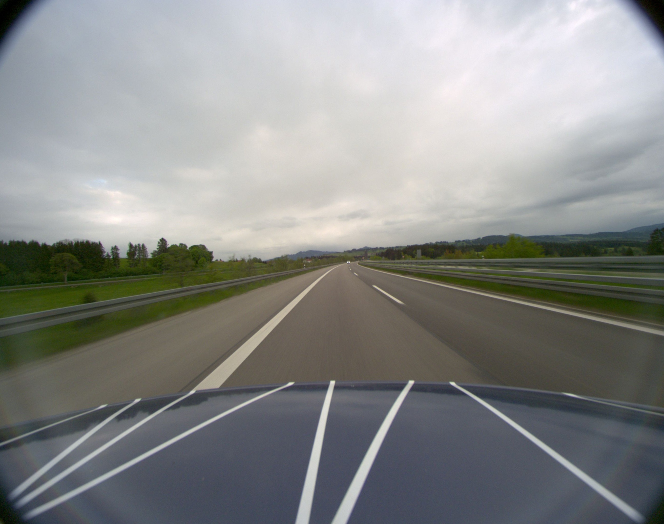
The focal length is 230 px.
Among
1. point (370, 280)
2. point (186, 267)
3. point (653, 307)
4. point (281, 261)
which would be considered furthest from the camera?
point (281, 261)

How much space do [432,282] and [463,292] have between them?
14.2ft

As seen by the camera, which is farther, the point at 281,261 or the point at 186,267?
the point at 281,261

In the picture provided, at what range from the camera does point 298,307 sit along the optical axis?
8.72 meters

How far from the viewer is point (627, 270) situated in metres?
7.73

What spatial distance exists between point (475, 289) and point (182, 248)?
29774 millimetres

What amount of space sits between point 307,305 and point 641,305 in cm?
886

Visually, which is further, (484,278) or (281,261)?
(281,261)

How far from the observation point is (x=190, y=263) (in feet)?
91.0

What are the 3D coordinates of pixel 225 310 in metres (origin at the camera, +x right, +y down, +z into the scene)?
(-3.96, 1.69, 8.55)

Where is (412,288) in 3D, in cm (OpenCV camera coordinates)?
(427, 129, 1259)

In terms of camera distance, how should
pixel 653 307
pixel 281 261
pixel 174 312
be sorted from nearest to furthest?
pixel 653 307, pixel 174 312, pixel 281 261

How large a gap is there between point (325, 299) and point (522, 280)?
7590 mm

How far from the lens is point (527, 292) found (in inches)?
326

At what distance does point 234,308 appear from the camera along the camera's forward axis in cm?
892

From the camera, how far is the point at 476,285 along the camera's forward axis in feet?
36.7

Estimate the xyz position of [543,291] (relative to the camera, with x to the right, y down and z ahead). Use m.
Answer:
(7.09, 0.92, 7.85)

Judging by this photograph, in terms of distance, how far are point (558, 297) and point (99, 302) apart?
38721 millimetres

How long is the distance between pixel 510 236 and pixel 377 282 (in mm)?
39927

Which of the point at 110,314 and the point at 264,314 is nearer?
the point at 110,314

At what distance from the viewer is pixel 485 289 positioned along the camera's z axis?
10.4m

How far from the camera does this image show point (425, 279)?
17.1 metres

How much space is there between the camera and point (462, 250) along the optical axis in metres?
63.1
